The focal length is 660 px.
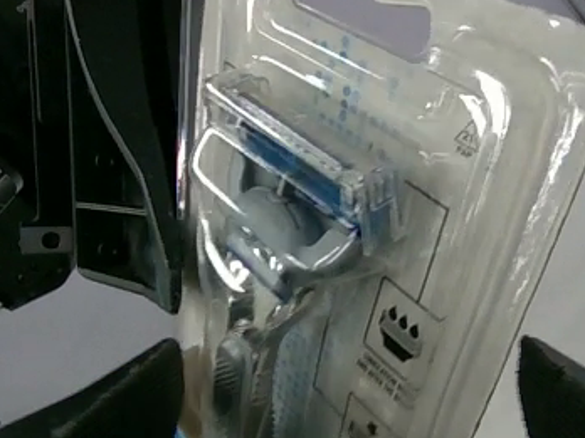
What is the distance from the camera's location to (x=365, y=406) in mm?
135

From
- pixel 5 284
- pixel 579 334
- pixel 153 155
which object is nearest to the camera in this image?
pixel 153 155

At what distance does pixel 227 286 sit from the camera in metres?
0.157

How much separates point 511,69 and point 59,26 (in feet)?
0.558

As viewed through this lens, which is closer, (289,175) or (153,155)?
(289,175)

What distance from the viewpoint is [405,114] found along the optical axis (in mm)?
123

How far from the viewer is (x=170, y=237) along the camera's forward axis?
174 millimetres

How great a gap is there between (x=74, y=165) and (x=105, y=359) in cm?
66.5

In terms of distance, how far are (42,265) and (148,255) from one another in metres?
0.171

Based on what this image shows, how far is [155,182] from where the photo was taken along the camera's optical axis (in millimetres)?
185

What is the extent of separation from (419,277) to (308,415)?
0.047 metres

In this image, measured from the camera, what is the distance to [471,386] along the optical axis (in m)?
0.115

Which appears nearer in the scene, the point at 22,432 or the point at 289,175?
the point at 22,432

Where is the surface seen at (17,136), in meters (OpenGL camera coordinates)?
(-0.124, 0.037, -0.314)

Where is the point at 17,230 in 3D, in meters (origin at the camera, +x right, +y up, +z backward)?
(-0.133, -0.006, -0.333)

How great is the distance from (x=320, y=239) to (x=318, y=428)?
4.6 cm

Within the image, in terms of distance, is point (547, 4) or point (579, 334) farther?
point (547, 4)

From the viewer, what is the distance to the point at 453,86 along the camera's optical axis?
11.5 cm

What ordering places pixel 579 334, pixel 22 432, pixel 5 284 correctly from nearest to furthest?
pixel 22 432, pixel 5 284, pixel 579 334

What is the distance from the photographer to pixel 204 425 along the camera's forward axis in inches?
6.53

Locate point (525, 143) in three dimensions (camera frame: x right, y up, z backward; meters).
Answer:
(0.038, 0.012, -0.105)

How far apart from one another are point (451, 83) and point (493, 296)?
0.126ft

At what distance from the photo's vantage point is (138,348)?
0.844 meters
